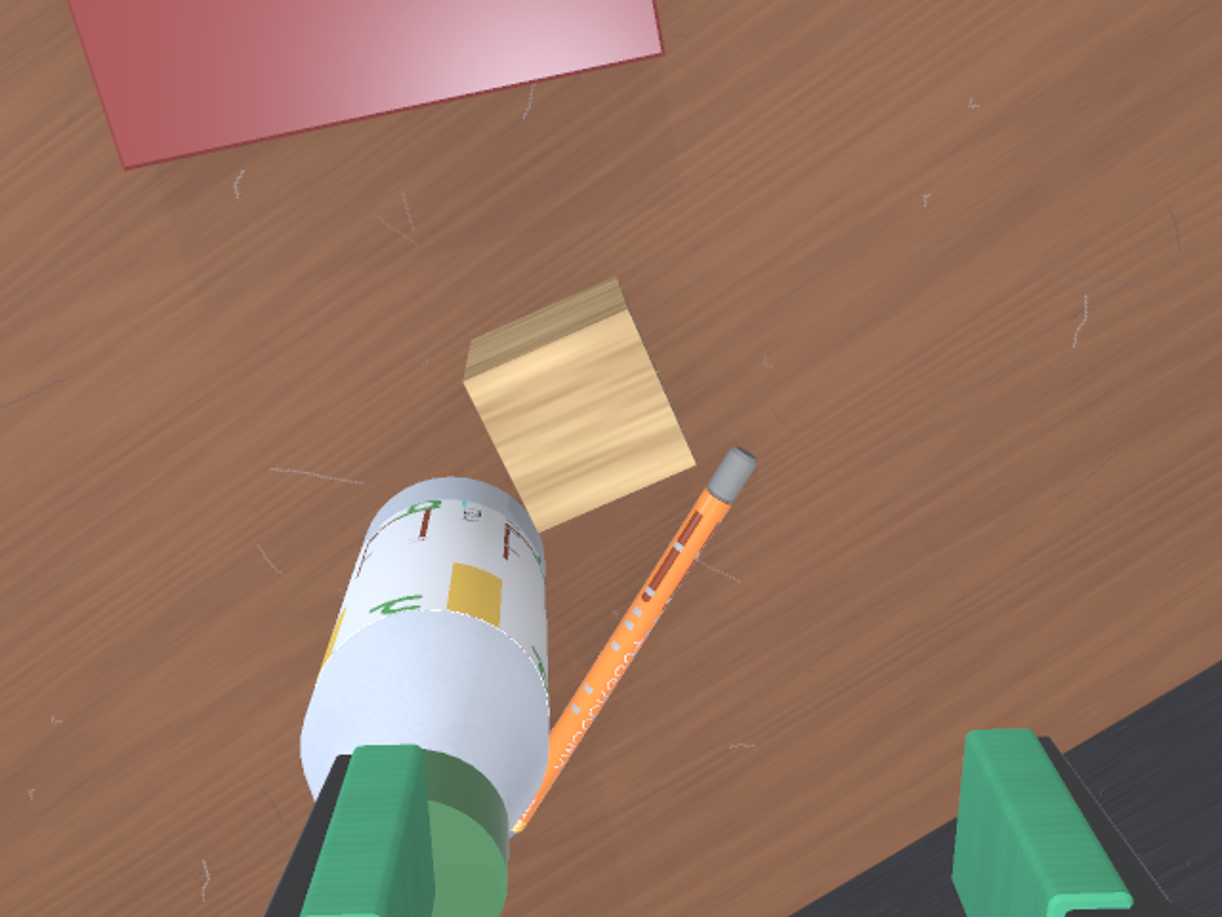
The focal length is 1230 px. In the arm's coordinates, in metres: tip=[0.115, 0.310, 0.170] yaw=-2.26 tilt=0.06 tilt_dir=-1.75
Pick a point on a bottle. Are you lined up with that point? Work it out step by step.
Bottle: pixel (445, 673)
Going straight down, the gripper lands at: (618, 450)
Error right in the picture ≈ -0.035 m
Error up in the picture ≈ -0.008 m
Picture right, in the arm's axes = (cos(yaw), sin(yaw)) = (cos(-2.26), sin(-2.26)) = (-0.636, -0.772)
Picture up, in the arm's axes = (-sin(yaw), cos(yaw)) = (0.772, -0.636)
Move = error right · picture right + error up · picture up = -0.035 · (-0.636, -0.772) + (-0.008) · (0.772, -0.636) = (0.016, 0.032) m
Goal = tip + move = (0.115, 0.310) + (0.016, 0.032) = (0.131, 0.342) m
Distance to move = √(0.016² + 0.032²) = 0.036 m
Lined up (within 0.02 m)? 0.036 ≥ 0.02, so no
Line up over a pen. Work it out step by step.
Pen: pixel (642, 616)
Going straight down, the gripper lands at: (618, 450)
Error right in the picture ≈ 0.004 m
Error up in the picture ≈ -0.039 m
Picture right, in the arm's axes = (cos(yaw), sin(yaw)) = (cos(-2.26), sin(-2.26)) = (-0.636, -0.772)
Picture up, in the arm's axes = (-sin(yaw), cos(yaw)) = (0.772, -0.636)
Move = error right · picture right + error up · picture up = 0.004 · (-0.636, -0.772) + (-0.039) · (0.772, -0.636) = (-0.033, 0.022) m
Goal = tip + move = (0.115, 0.310) + (-0.033, 0.022) = (0.082, 0.332) m
Distance to move = √((-0.033)² + 0.022²) = 0.040 m
Lined up before the move (within 0.02 m)? 0.040 ≥ 0.02, so no
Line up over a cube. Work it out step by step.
Cube: pixel (575, 405)
Going straight down, the gripper lands at: (618, 450)
Error right in the picture ≈ -0.011 m
Error up in the picture ≈ 0.022 m
Picture right, in the arm's axes = (cos(yaw), sin(yaw)) = (cos(-2.26), sin(-2.26)) = (-0.636, -0.772)
Picture up, in the arm's axes = (-sin(yaw), cos(yaw)) = (0.772, -0.636)
Move = error right · picture right + error up · picture up = -0.011 · (-0.636, -0.772) + 0.022 · (0.772, -0.636) = (0.024, -0.005) m
Goal = tip + move = (0.115, 0.310) + (0.024, -0.005) = (0.139, 0.305) m
Distance to move = √(0.024² + (-0.005)²) = 0.025 m
Lined up before the move (within 0.02 m)? 0.025 ≥ 0.02, so no
